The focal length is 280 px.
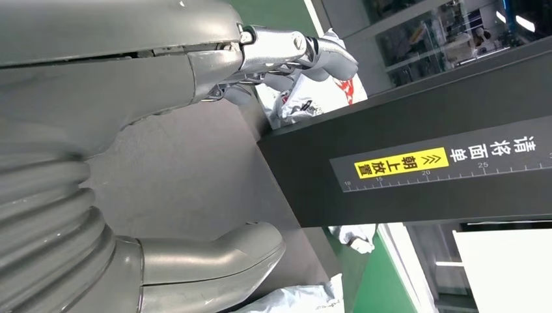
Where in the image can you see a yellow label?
(401,161)

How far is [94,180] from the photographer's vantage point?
20.3cm
